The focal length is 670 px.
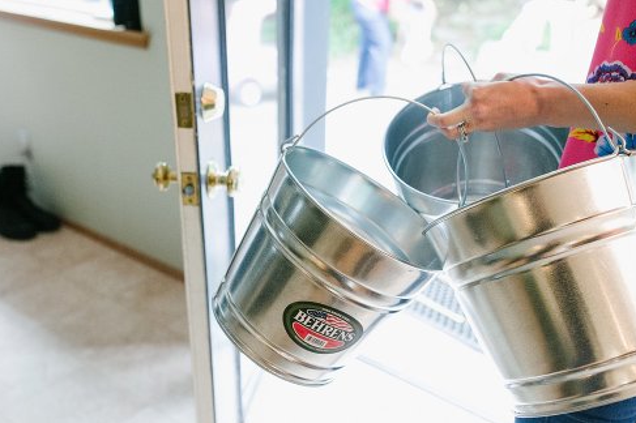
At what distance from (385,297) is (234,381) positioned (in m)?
0.70

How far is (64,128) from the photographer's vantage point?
2247mm

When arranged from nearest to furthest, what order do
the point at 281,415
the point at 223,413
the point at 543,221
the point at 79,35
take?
the point at 543,221, the point at 223,413, the point at 281,415, the point at 79,35

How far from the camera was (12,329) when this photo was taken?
1.88m

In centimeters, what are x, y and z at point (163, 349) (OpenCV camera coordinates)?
(-42, 38, 182)

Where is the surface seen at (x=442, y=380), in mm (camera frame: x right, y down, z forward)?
(317, 434, 1735)

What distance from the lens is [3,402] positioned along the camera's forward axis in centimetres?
160

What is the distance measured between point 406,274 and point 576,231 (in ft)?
0.55

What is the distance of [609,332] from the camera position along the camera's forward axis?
0.63 m

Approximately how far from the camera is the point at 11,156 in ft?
8.33

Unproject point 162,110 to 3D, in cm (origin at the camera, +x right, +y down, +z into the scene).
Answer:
(-44, -29, 191)

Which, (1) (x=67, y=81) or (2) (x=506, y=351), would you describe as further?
(1) (x=67, y=81)

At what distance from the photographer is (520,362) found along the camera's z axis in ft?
2.18

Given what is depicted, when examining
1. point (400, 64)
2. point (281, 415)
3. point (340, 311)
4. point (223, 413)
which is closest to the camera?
point (340, 311)

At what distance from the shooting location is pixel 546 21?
9.28 feet

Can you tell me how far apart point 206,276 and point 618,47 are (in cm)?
63

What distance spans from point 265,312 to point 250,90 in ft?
2.33

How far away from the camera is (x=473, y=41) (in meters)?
4.90

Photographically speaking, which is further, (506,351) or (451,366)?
(451,366)

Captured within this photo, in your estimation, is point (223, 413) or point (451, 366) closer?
point (223, 413)

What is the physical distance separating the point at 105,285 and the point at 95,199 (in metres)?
0.33

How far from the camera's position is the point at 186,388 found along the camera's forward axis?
5.49 feet

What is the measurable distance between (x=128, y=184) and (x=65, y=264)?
14.3 inches
